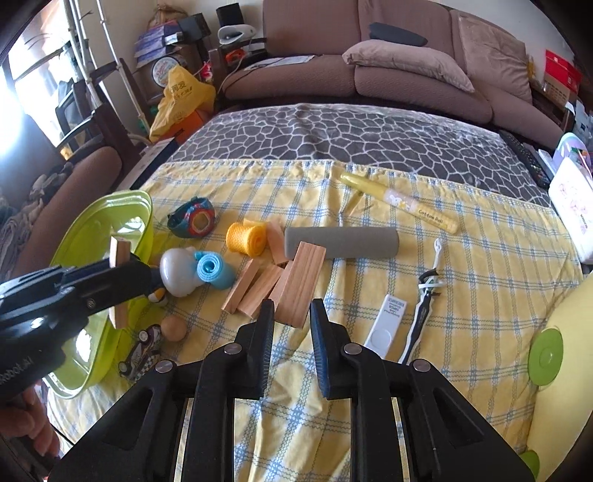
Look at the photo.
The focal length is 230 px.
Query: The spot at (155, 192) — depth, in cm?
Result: 32.4 cm
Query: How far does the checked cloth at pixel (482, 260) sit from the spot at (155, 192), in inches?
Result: 18.2 in
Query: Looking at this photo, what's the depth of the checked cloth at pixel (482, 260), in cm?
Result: 17.6 cm
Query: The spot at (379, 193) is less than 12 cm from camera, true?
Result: No
